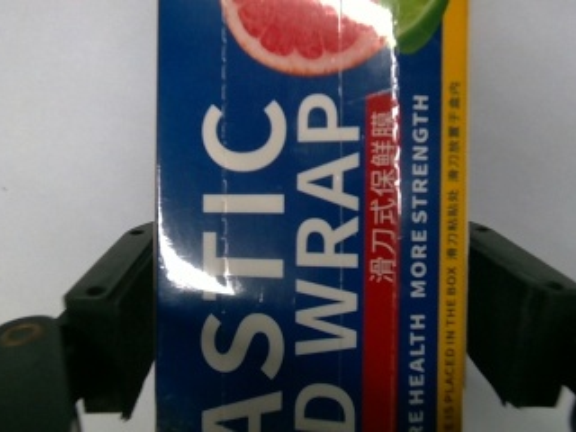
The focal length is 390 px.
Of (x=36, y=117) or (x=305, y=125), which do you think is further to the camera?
(x=36, y=117)

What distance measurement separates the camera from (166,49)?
65mm

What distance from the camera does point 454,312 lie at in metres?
0.058

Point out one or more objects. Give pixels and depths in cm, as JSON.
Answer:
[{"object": "plastic wrap box", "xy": [314, 216], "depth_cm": 6.3}]

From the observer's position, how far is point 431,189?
6.2cm

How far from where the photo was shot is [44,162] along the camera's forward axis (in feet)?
0.407

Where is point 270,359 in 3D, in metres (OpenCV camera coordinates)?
(-0.003, 0.024, 0.064)

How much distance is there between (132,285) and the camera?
0.065 m

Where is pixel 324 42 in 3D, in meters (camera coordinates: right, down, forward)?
(0.006, -0.028, 0.063)

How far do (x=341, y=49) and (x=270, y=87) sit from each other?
13mm

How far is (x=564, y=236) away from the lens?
0.384 ft

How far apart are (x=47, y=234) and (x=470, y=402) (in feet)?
0.469

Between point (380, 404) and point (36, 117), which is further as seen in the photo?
point (36, 117)

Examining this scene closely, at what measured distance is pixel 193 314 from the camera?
0.214 feet

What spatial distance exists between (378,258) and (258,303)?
0.068 ft

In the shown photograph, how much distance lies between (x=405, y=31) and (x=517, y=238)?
0.082 metres

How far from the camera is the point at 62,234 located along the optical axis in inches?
4.89

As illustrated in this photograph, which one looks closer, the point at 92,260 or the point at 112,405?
the point at 112,405
